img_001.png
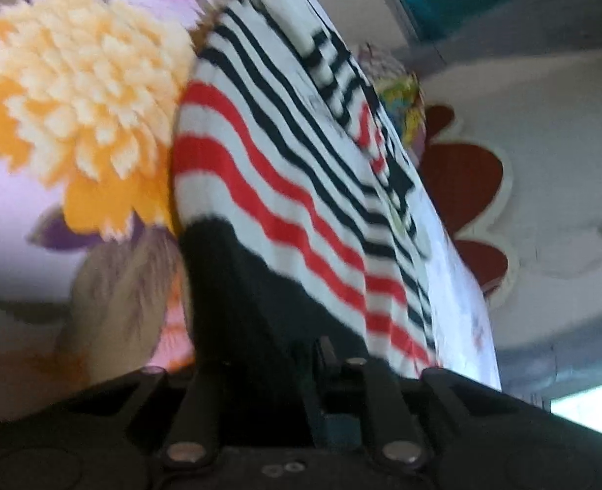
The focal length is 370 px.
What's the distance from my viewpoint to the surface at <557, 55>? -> 170 cm
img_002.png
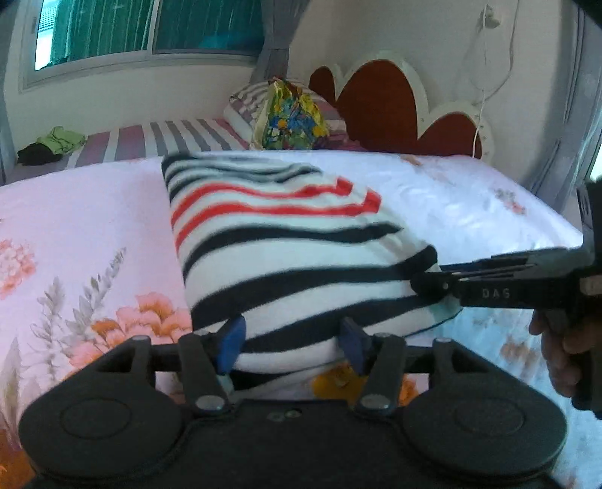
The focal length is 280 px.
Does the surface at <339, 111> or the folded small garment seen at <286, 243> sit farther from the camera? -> The surface at <339, 111>
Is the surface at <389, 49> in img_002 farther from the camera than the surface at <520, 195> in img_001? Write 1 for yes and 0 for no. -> 0
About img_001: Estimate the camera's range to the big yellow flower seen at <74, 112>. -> 9 cm
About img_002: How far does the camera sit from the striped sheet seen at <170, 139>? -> 123 cm
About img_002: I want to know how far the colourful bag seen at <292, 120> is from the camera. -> 123 cm
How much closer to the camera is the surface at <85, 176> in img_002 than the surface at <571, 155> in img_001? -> 119 cm
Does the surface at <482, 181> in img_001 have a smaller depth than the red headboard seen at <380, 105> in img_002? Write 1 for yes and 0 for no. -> 0
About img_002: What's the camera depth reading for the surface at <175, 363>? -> 9 cm
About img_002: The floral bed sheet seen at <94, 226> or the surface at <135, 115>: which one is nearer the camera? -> The floral bed sheet seen at <94, 226>
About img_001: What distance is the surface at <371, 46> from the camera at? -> 176 cm
